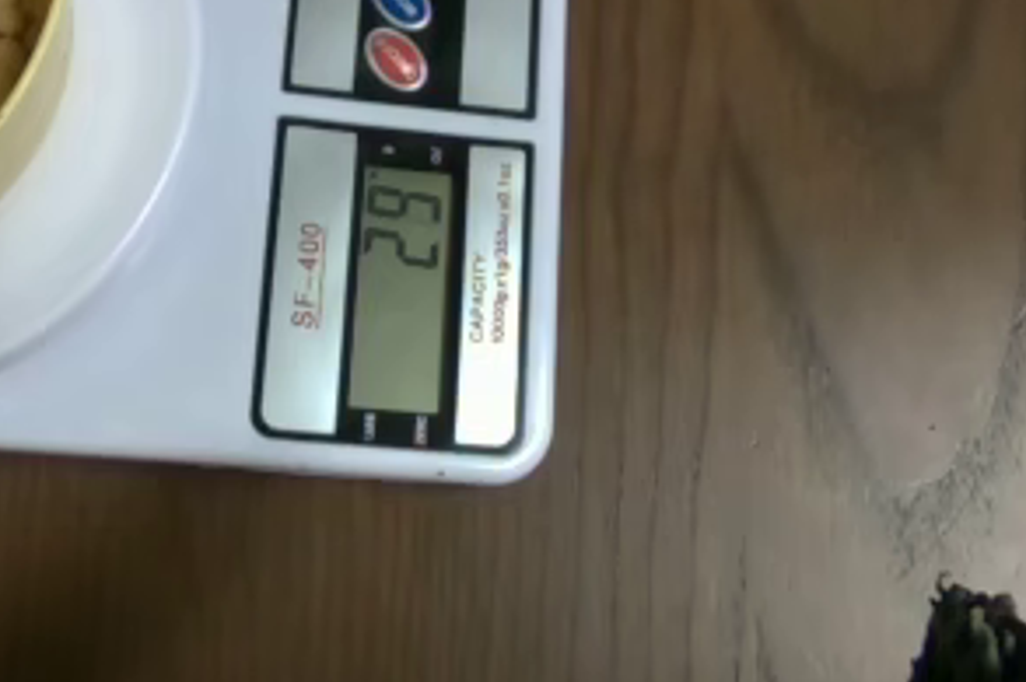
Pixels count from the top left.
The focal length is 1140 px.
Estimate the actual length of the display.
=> about 2.0 inches
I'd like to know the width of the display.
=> about 0.8 inches
